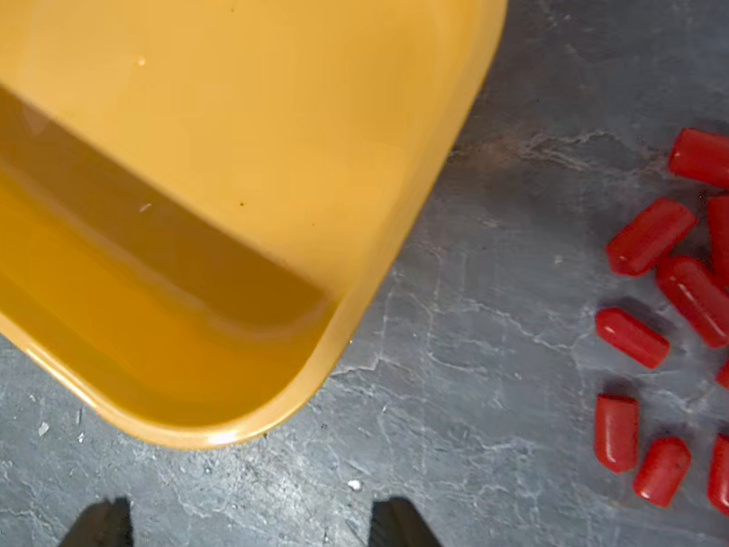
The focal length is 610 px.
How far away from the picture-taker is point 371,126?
0.20 m

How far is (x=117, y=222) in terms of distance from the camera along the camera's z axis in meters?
0.22

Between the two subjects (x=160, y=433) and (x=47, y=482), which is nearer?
(x=160, y=433)

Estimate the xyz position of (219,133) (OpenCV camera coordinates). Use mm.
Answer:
(-54, -48, 211)

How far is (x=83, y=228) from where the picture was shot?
0.23 m

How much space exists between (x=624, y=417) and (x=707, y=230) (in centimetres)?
5.4

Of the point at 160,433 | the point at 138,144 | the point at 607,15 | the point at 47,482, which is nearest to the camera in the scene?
the point at 160,433

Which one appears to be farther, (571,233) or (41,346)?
(571,233)

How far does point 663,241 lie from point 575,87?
4.8 cm

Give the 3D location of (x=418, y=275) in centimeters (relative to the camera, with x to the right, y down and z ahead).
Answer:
(1.5, -0.1, 20.6)

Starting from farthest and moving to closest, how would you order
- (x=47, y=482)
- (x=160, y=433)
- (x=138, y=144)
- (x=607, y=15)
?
(x=47, y=482)
(x=138, y=144)
(x=607, y=15)
(x=160, y=433)

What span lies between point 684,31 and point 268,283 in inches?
5.65

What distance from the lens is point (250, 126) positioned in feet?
0.68

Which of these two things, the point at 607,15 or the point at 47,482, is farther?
the point at 47,482

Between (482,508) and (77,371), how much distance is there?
0.429 ft

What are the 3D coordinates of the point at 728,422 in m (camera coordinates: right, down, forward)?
(0.097, 0.036, 0.194)

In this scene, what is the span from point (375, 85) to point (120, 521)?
148mm

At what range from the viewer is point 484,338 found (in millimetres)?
204

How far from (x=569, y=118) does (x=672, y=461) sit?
9.4 centimetres

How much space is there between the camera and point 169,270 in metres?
0.22

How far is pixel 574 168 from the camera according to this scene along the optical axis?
0.20m

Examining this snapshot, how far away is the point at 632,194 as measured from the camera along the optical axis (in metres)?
0.19

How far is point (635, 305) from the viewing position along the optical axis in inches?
7.70
